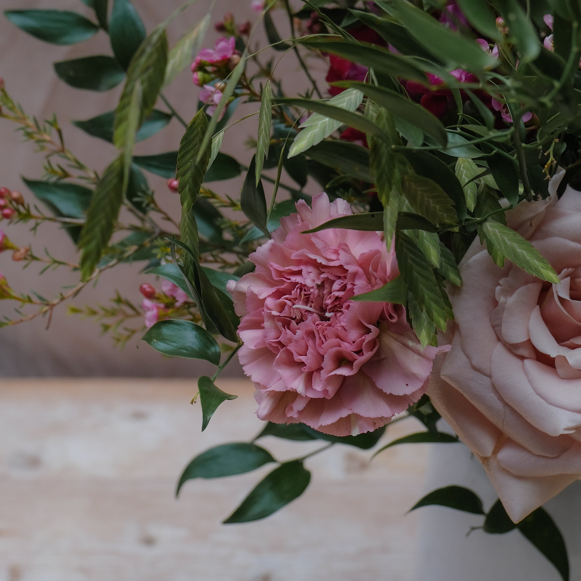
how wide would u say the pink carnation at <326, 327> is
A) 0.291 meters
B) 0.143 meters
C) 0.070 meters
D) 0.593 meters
C) 0.070 meters
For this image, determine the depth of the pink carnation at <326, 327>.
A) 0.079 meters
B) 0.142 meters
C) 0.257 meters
C) 0.257 meters
